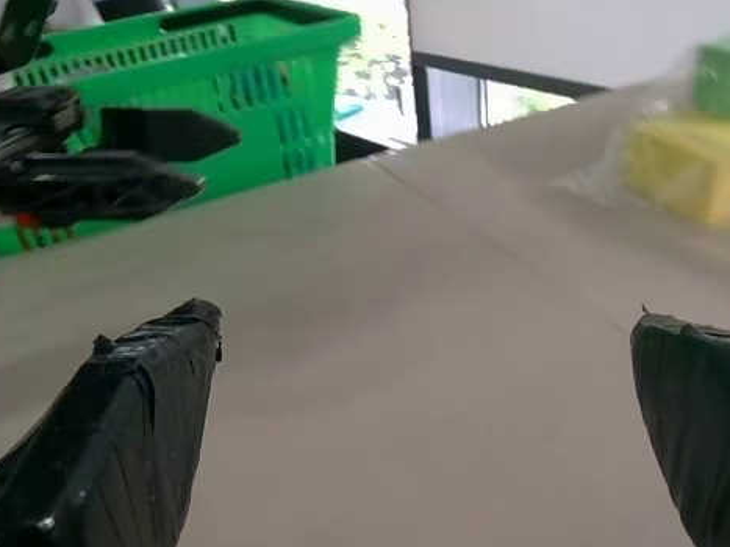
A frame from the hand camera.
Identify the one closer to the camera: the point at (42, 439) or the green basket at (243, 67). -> the point at (42, 439)
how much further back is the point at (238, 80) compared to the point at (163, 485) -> 41.8 cm
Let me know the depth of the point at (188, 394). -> 8.5 cm
